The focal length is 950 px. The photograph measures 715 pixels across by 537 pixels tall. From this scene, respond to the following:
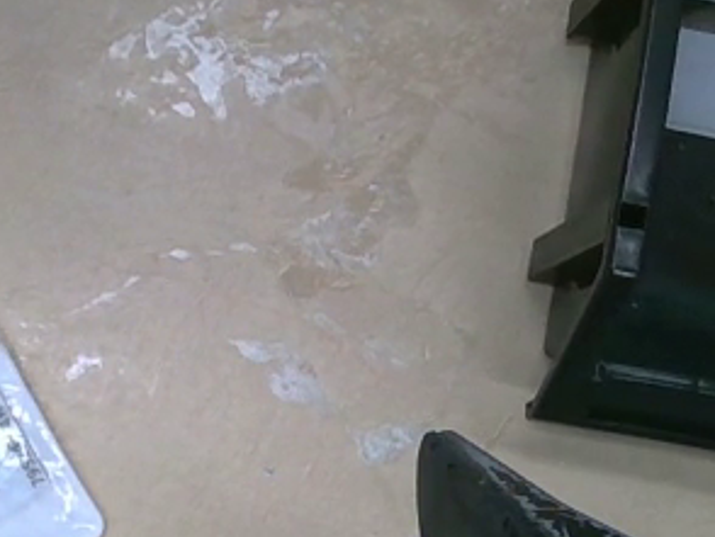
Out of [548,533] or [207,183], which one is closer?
[548,533]

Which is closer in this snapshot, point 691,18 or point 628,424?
point 628,424

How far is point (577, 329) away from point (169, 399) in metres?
0.14

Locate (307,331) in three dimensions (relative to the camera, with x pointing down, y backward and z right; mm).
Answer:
(22, -331, -18)

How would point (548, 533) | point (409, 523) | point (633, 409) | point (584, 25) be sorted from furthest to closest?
point (584, 25), point (409, 523), point (633, 409), point (548, 533)

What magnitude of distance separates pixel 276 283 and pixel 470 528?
0.22m

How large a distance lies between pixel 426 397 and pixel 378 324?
0.099ft

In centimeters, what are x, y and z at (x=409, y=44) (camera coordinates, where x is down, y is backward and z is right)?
(-8.1, -35.3, 1.8)

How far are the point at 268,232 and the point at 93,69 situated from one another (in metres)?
0.09

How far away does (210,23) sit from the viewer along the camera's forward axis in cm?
34.5

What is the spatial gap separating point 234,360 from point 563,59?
16.2 centimetres

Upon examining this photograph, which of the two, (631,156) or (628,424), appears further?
(628,424)

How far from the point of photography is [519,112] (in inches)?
13.92

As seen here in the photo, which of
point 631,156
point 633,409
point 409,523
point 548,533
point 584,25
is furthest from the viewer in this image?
point 584,25

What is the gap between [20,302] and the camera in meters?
0.32

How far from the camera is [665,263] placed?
0.35 meters

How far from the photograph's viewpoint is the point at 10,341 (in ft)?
1.04

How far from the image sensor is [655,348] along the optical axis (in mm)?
344

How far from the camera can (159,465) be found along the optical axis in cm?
31.6

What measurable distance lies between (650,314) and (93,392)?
19.6 centimetres

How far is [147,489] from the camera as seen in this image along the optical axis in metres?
0.31

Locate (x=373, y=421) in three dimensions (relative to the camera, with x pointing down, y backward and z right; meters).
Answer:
(0.053, -0.329, 0.005)

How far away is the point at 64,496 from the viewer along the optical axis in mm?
307
